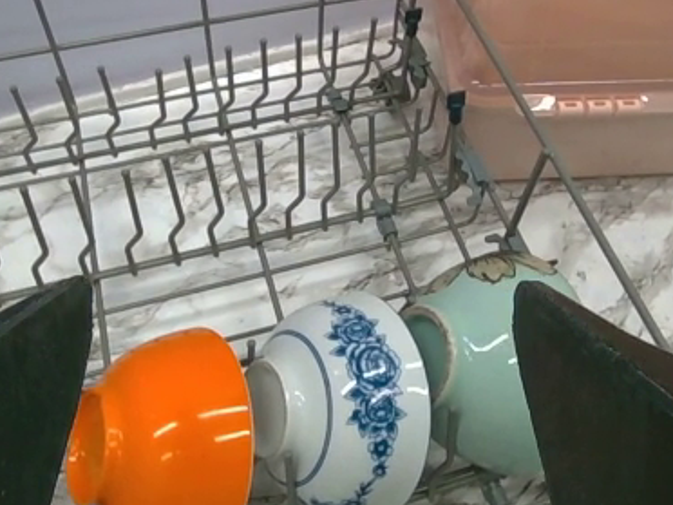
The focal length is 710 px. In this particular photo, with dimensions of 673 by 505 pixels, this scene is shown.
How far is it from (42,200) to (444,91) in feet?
1.02

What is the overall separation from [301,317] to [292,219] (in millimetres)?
182

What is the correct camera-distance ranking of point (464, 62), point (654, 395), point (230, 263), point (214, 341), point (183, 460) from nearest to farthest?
point (654, 395) → point (183, 460) → point (214, 341) → point (464, 62) → point (230, 263)

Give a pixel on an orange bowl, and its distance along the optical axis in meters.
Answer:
[167, 444], 0.316 meters

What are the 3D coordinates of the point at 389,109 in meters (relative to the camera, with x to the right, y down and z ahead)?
(0.042, -0.114, 0.559)

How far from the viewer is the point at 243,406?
1.075 feet

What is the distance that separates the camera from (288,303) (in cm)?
50.1

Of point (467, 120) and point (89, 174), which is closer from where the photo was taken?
point (467, 120)

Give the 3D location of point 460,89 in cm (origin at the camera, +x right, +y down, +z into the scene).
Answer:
(8.1, -10.6, 45.6)

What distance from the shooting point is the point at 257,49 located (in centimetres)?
62.7

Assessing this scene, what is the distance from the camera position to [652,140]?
20.20 inches

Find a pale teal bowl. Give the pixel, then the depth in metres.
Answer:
(491, 371), 0.345 metres

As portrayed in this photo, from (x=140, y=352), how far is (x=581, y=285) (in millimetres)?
322

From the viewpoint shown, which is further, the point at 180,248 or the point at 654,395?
the point at 180,248

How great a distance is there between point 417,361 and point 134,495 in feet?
0.46

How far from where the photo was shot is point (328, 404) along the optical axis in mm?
329

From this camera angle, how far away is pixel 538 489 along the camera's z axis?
43.8 cm

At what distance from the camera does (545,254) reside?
53.1cm

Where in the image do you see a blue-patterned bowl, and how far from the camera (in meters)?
[355,399], 0.327 meters

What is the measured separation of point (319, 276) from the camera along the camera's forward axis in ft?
1.68
